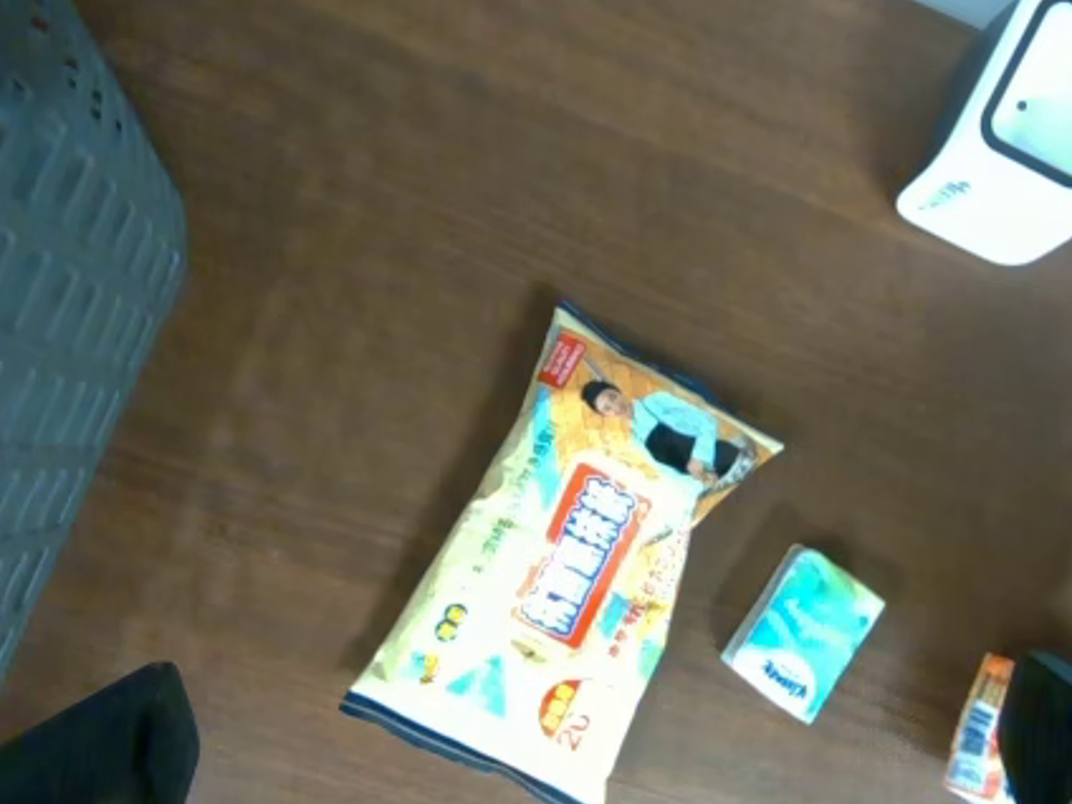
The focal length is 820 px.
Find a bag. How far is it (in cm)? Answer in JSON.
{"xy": [504, 678], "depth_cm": 39.4}
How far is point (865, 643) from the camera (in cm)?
45.7
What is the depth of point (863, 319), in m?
0.477
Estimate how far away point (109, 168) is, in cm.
28.4
